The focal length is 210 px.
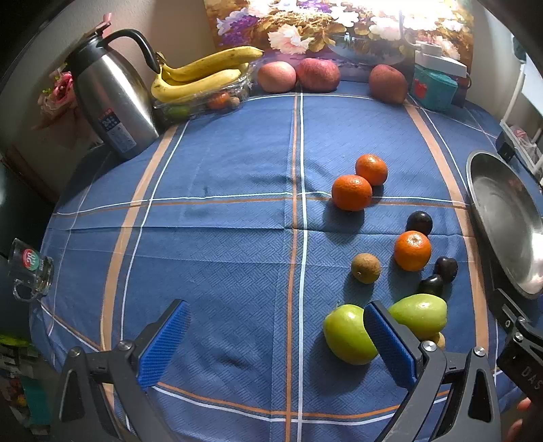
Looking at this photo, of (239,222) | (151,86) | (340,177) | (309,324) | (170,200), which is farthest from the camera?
(151,86)

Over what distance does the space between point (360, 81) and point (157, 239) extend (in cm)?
47.7

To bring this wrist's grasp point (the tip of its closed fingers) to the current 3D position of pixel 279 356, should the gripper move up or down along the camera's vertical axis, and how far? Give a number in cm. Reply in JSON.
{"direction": "down", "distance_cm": 6.4}

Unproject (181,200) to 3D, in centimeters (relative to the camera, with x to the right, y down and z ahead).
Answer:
(-11.6, -4.9, 23.9)

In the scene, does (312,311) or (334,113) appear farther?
(334,113)

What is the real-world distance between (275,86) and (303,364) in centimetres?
41.0

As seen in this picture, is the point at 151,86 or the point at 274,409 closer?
the point at 274,409

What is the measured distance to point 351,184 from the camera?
0.178m

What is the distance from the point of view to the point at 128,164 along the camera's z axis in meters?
0.303

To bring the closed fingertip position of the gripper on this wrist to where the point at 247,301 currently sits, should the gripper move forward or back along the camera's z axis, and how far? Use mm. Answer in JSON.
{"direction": "forward", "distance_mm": 48}

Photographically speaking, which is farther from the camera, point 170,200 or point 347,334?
point 170,200

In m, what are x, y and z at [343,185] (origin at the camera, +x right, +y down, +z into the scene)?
(0.064, -0.050, 0.181)

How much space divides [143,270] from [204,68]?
348mm

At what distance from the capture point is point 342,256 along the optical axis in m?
0.185

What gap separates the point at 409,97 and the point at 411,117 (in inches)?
4.05

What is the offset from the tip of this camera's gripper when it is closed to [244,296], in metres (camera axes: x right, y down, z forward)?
(-0.027, 0.017, 0.050)

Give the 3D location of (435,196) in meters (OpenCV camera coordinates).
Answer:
(0.195, -0.052, 0.195)

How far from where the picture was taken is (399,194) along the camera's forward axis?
0.203 meters

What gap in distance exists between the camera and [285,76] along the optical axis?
28.7 centimetres

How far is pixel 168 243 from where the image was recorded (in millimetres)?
215

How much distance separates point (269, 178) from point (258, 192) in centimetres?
2.3

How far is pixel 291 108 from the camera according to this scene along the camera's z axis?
0.948 ft

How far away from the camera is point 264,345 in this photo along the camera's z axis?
0.527 ft

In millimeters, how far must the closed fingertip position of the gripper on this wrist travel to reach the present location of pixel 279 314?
50

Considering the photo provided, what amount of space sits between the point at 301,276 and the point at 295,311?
0.032m

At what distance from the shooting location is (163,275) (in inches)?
7.86

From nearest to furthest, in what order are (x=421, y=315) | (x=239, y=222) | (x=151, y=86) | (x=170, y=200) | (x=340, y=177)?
(x=421, y=315), (x=340, y=177), (x=239, y=222), (x=170, y=200), (x=151, y=86)
